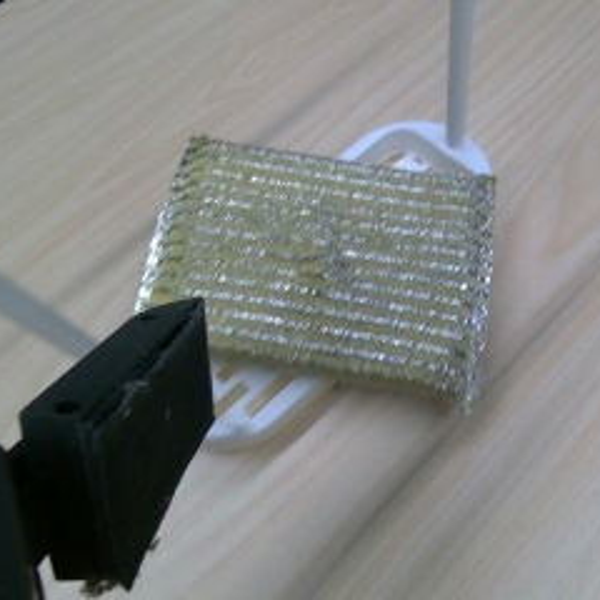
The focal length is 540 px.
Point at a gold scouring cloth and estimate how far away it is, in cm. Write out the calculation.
Location: (333, 251)
Endpoints: (150, 247), (489, 294)
Apparent size = sqrt((489 - 150)^2 + (294 - 247)^2) = 342 px
True size ≈ 12.6 cm
Distance = focal length * true size / apparent size = 540 * 12.6 / 342 = 19.9 cm
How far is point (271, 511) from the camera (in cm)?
19.9
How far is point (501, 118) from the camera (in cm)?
26.4
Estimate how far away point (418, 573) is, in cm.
18.8
